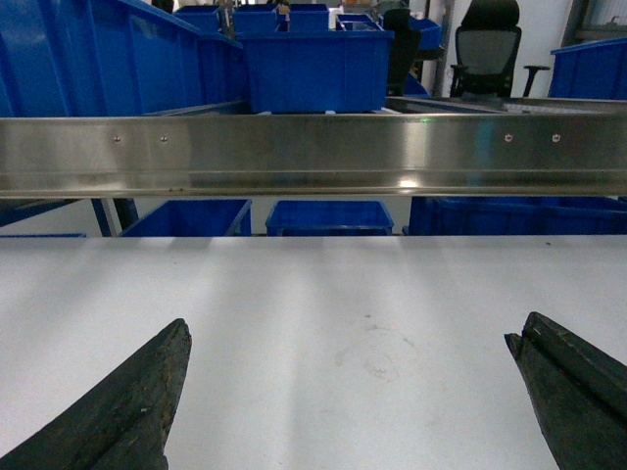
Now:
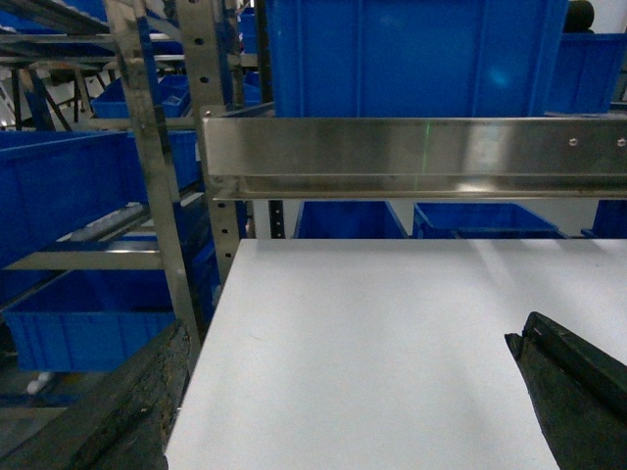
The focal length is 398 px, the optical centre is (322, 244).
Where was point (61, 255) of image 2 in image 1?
out of view
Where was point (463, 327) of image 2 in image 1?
[251, 325]
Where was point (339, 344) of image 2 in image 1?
[118, 341]
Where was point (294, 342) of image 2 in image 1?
[74, 339]
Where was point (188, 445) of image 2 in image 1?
out of view
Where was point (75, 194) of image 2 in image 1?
out of view
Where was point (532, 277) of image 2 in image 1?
[355, 276]
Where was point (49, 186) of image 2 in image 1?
out of view
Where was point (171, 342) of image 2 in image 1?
on the gripper
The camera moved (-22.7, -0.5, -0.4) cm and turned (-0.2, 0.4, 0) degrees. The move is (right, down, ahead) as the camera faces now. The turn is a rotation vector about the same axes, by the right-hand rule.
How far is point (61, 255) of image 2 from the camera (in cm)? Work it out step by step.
Same point in image 1: out of view, so can't triangulate
Depth by eye ≈ 67.8 cm
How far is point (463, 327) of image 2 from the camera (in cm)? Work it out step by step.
Same point in image 1: (251, 325)
Lens distortion: small
Without the rotation = (251, 325) rotated by (0.2, -0.4, 0) degrees = (248, 324)
Shift in x = 248 - 463 = -215 px
Pixels from centre = 248 - 322 = -74 px
Depth = (focal length * move right - pixels from centre * move ahead) / shift = (398 * (-22.7) - (-74) * (-0.4)) / (-215) = (-9034.6 - 29.6) / (-215) = -9064.2 / (-215) = 42.2 cm
